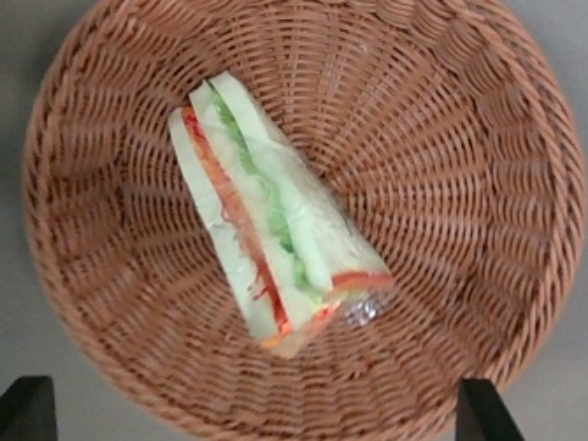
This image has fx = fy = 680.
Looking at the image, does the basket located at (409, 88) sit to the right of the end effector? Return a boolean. true
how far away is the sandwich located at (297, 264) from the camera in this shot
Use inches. 11.6in
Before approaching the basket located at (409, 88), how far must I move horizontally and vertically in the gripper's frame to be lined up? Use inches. right by 2.6in and up by 2.4in
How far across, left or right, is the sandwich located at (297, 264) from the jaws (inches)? right by 0.3in
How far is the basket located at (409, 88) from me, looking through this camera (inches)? 14.6in
